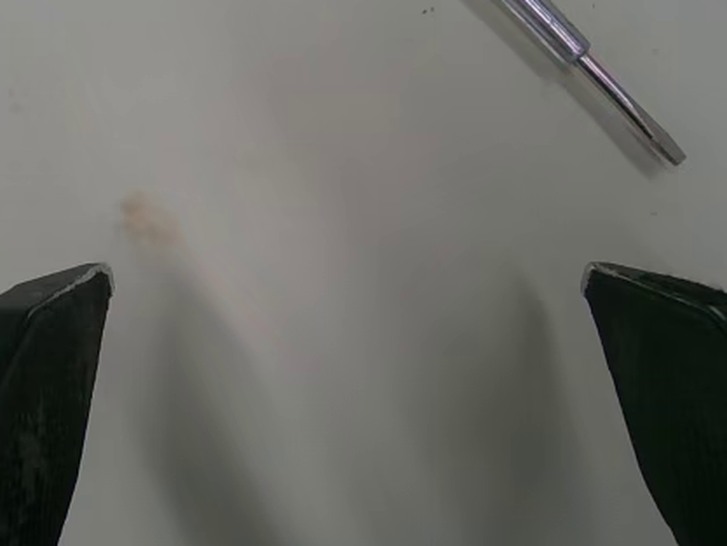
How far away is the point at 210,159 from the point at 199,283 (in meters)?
0.02

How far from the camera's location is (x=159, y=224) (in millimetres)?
125

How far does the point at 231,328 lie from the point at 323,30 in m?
0.06

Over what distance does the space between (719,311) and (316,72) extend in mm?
80

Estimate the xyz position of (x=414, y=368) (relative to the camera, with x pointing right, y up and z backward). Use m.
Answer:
(0.008, -0.016, -0.120)

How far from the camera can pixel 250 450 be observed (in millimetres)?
121

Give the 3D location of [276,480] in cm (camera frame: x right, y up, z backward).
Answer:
(-1.5, -3.5, -12.0)

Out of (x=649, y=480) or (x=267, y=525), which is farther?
(x=267, y=525)

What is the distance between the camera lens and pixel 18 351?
2.59 inches

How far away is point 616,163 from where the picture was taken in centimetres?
12.4

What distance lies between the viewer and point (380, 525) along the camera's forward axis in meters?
0.12

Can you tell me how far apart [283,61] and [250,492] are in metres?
0.08

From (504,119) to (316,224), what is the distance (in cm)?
3.9

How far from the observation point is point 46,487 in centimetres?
7.3

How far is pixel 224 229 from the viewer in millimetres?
124

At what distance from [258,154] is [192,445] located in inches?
2.11

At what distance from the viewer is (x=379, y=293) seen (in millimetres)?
122

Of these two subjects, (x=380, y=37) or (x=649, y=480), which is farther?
(x=380, y=37)

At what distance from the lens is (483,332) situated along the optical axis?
0.12 meters

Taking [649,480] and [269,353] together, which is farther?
[269,353]

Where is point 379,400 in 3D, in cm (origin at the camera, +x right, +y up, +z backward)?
(0.2, -2.1, -12.0)
